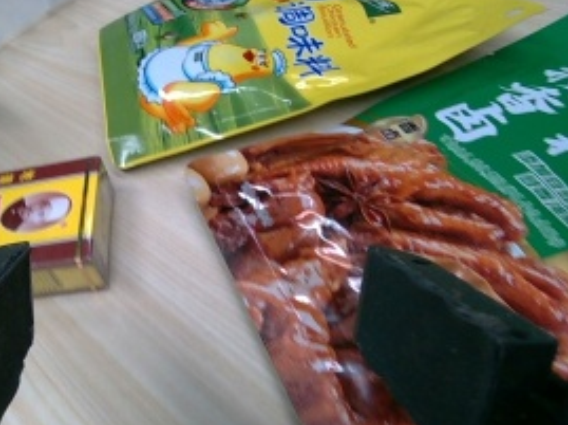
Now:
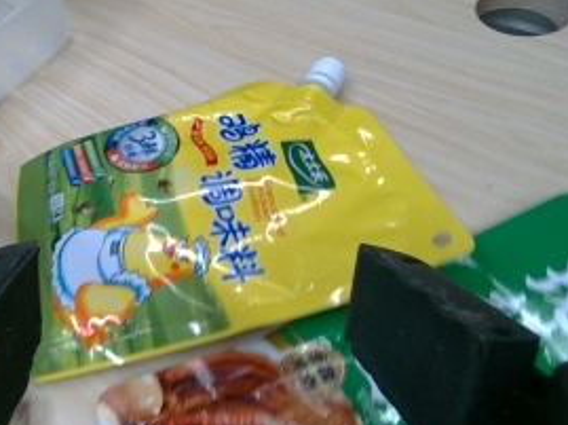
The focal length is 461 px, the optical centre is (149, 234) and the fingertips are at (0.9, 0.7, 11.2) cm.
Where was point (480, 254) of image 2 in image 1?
[543, 41]
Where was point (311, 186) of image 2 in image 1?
[379, 11]
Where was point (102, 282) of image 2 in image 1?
[187, 80]
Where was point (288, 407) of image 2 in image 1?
[373, 152]
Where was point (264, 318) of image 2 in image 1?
[343, 94]
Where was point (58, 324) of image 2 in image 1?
[144, 117]
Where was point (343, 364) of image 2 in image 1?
[424, 122]
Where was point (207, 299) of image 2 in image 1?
[287, 92]
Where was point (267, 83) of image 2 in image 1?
out of view
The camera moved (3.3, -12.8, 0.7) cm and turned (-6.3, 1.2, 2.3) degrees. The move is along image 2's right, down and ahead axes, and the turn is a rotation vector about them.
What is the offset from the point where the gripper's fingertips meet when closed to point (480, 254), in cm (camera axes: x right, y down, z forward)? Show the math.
In image 1: (543, 41)
Lens distortion: small
Corrected for the turn = (543, 41) rotated by (6.3, -1.2, -2.3) degrees = (539, -34)
Shift in y = -34 − 254 = -288 px
Pixels from centre = -34 − 234 = -268 px
Depth = (focal length × move down − pixels from centre × move ahead) ÷ shift = (461 × (-12.8) − (-268) × 0.7) ÷ (-288) = (-5900.8 − (-187.6)) ÷ (-288) = -5713.2 ÷ (-288) = 19.8 cm
Right of the camera ≈ 14.4 cm
Down from the camera ≈ 0.9 cm
Offset = (right, down, depth) − fingertips = (14.4, 0.9, 19.8) − (0.9, 0.7, 11.2) = (13.5, 0.2, 8.6) cm
Between the fingers? no
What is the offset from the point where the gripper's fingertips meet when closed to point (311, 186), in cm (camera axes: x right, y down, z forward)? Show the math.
In image 1: (379, 11)
Lens distortion: small
Corrected for the turn = (379, 11) rotated by (6.3, -1.2, -2.3) degrees = (371, -62)
Shift in y = -62 − 186 = -248 px
Pixels from centre = -62 − 234 = -296 px
Depth = (focal length × move down − pixels from centre × move ahead) ÷ shift = (461 × (-12.8) − (-296) × 0.7) ÷ (-248) = (-5900.8 − (-207.2)) ÷ (-248) = -5693.6 ÷ (-248) = 23.0 cm
Right of the camera = (x − centre x) × depth ÷ focal length = (311 − 149) × 23.0 ÷ 461 = 8.1 cm
Down from the camera = (y − centre y) × depth ÷ focal length = (186 − 234) × 23.0 ÷ 461 = -2.4 cm
Offset = (right, down, depth) − fingertips = (8.1, -2.4, 23.0) − (0.9, 0.7, 11.2) = (7.2, -3.1, 11.8) cm
Between the fingers? no
